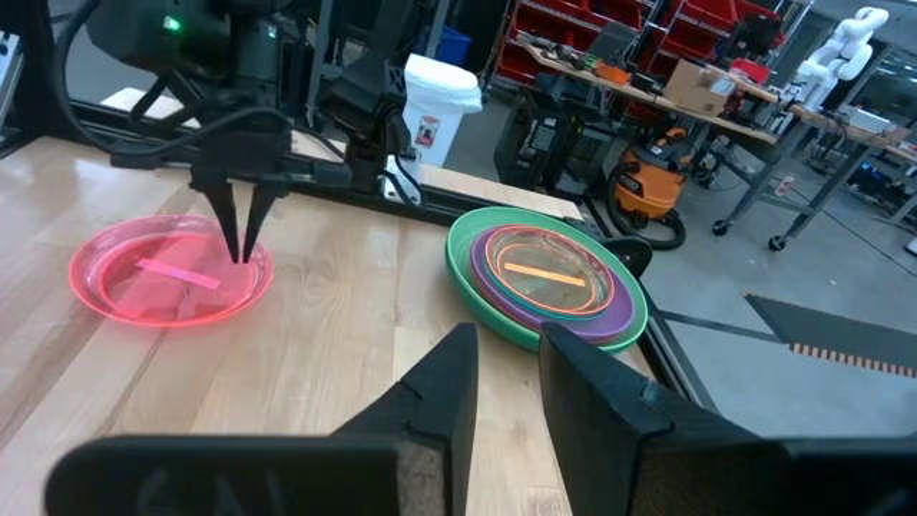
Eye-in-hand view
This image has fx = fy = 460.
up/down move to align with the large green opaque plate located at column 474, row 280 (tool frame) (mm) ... 136 down
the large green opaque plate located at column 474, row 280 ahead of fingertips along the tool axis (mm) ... 356
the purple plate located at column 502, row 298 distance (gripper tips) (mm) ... 364
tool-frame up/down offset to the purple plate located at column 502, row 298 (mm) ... 146 down
